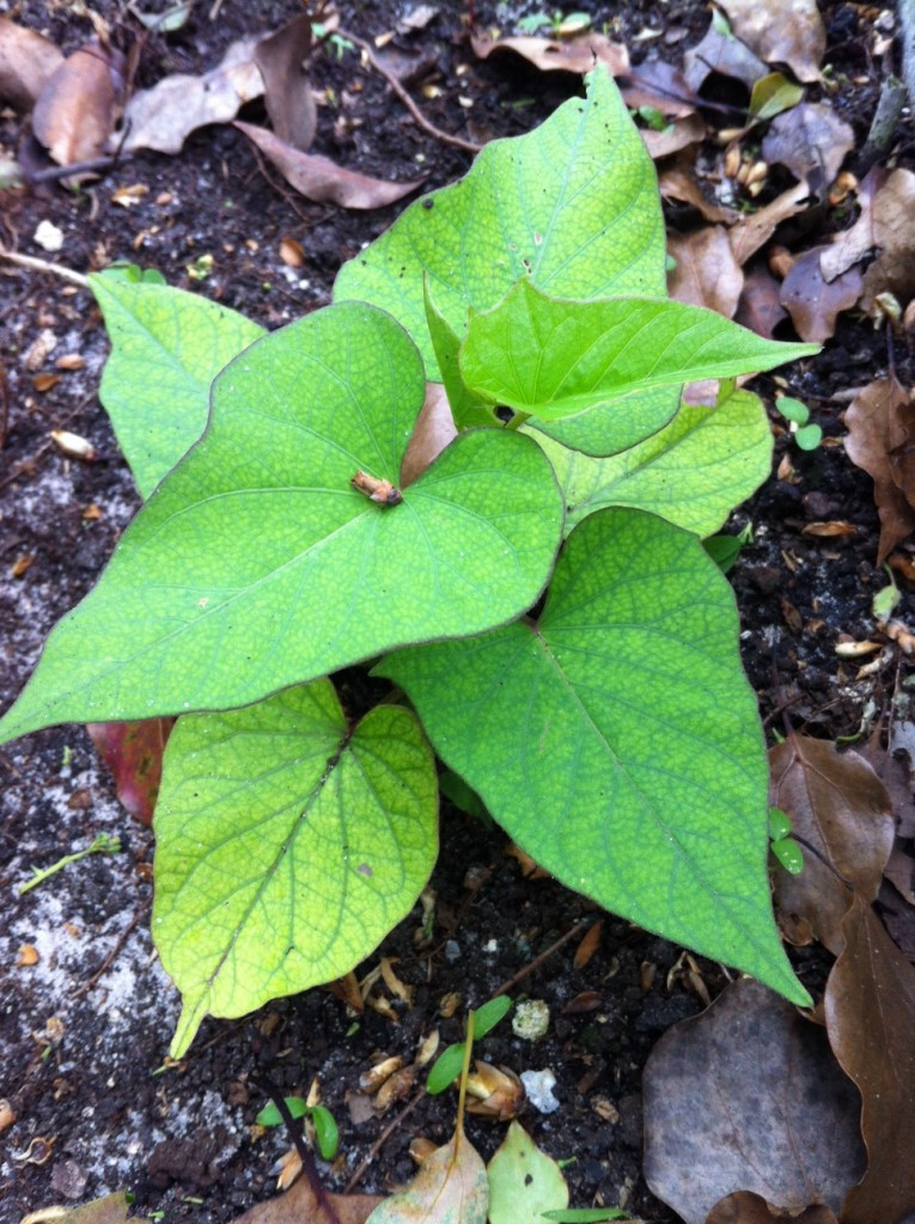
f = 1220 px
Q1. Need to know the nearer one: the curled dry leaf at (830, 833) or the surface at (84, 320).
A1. The curled dry leaf at (830, 833).

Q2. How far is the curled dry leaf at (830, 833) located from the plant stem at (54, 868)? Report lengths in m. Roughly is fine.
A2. 0.18 m.

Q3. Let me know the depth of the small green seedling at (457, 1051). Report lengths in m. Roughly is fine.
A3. 0.26 m.

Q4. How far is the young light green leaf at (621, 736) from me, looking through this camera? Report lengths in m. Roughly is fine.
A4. 0.23 m.

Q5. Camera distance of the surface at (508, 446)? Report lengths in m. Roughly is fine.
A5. 0.23 m.

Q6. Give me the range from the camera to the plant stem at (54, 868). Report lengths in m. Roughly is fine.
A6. 0.29 m.

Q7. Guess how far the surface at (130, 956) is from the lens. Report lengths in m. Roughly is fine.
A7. 0.28 m.

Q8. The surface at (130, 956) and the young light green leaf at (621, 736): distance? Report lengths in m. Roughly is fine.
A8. 0.13 m.

